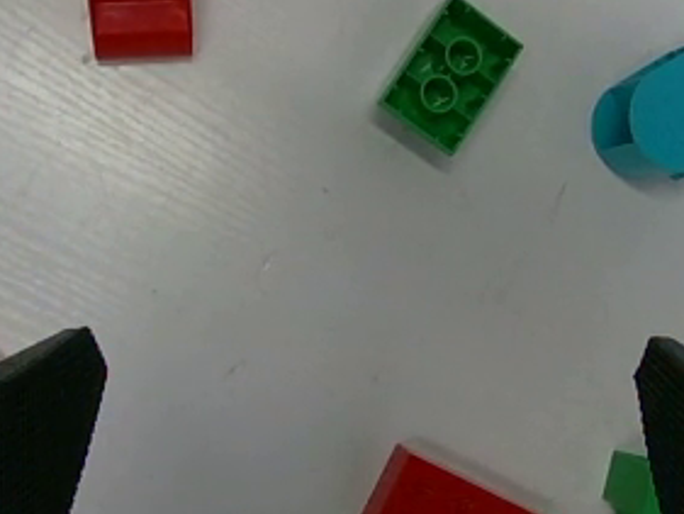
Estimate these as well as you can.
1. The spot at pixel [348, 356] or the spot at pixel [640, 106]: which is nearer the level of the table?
The spot at pixel [348, 356]
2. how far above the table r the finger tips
7 inches
